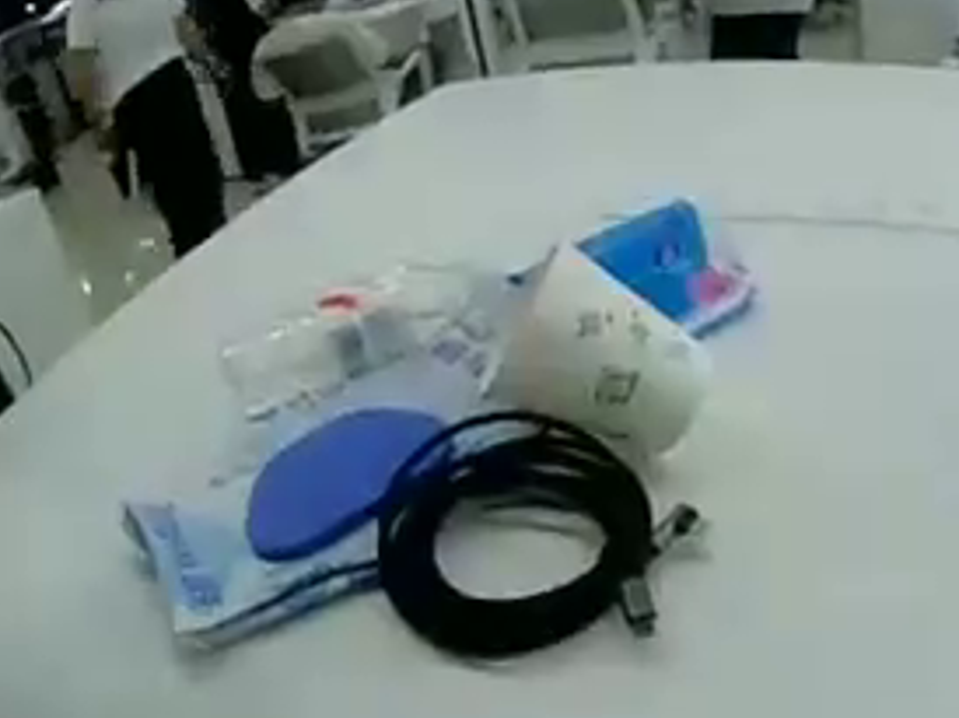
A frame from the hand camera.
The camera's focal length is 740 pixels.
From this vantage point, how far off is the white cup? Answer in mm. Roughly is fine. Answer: about 288 millimetres
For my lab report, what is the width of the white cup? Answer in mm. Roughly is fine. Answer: about 55 millimetres
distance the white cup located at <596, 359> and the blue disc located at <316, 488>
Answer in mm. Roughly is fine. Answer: about 146 millimetres
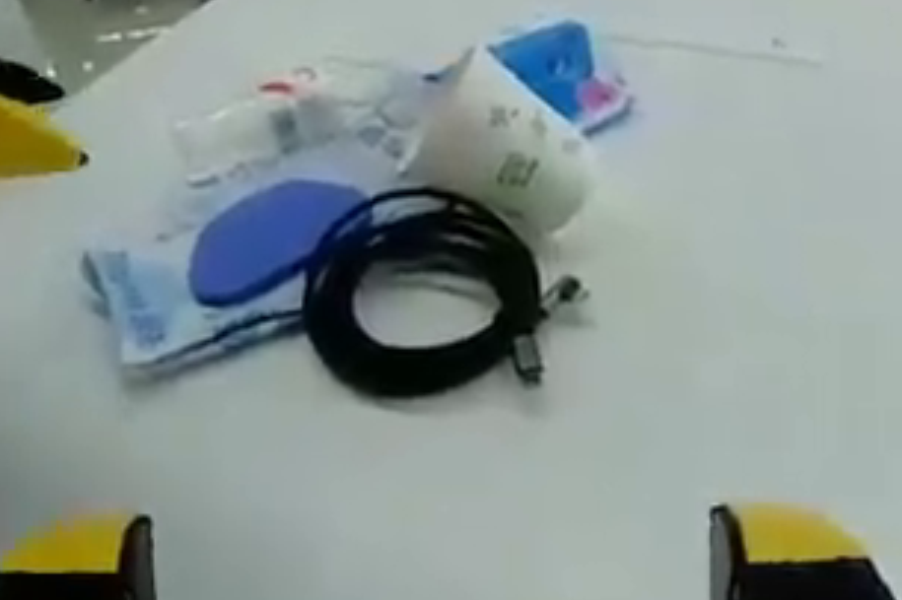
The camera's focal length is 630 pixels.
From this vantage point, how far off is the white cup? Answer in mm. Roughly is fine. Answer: about 281 millimetres
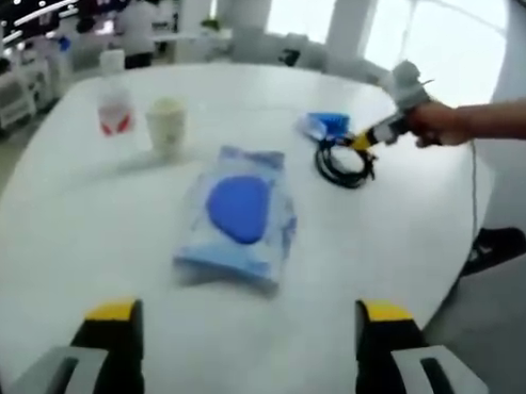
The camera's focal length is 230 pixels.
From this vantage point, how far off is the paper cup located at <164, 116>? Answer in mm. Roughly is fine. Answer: about 280 millimetres
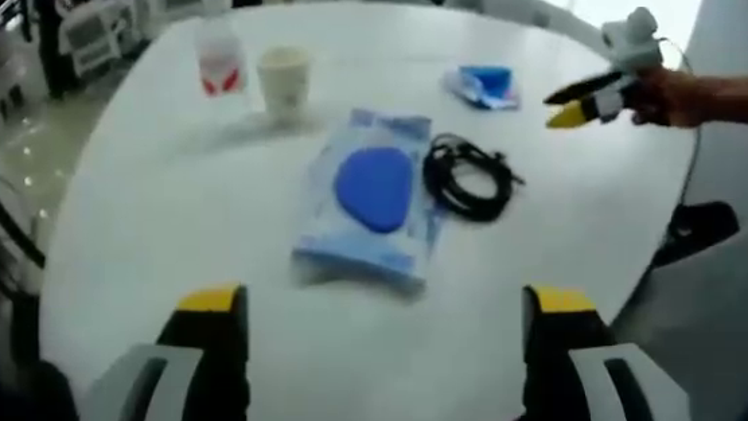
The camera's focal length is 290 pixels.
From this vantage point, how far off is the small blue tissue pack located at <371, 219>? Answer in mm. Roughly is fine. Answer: about 245 millimetres
